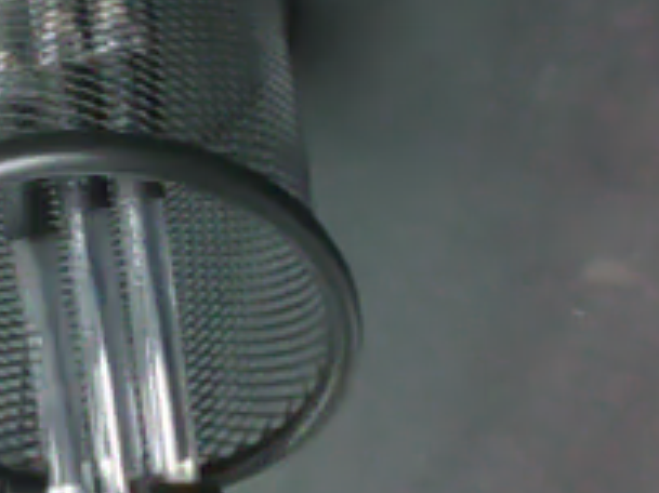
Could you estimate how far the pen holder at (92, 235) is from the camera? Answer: 22.6 cm.
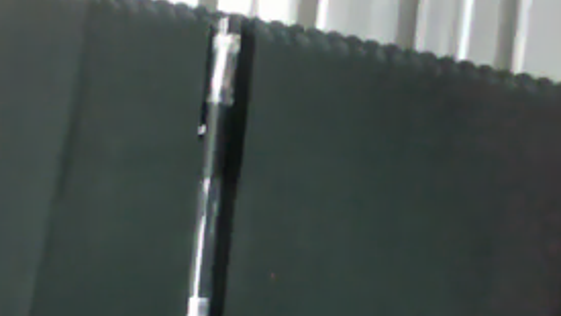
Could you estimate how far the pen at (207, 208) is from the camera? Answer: 36.3 cm.
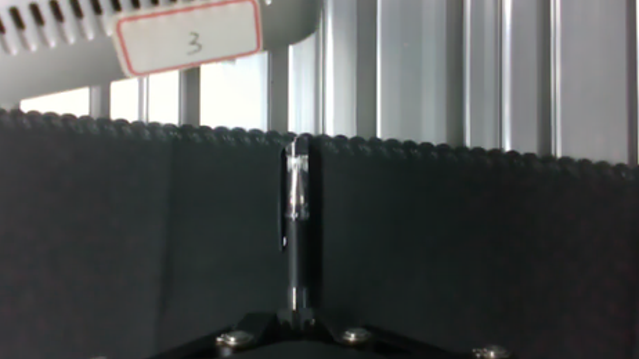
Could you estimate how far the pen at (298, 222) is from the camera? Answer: 27.5 cm.
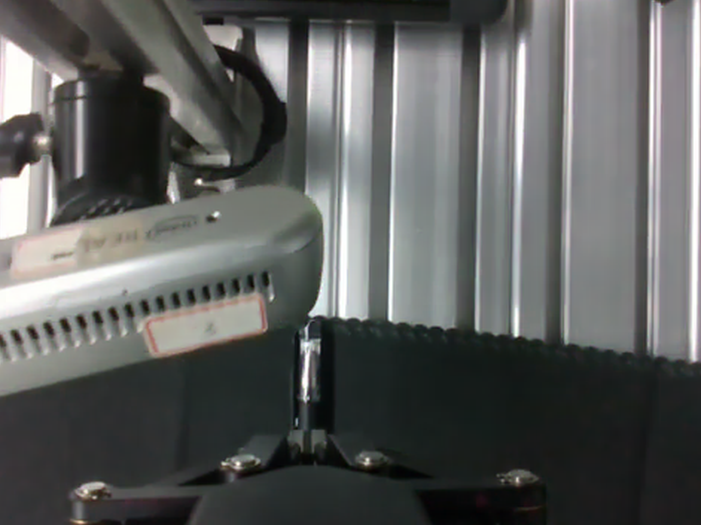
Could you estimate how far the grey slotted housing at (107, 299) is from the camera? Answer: 12.4 cm.
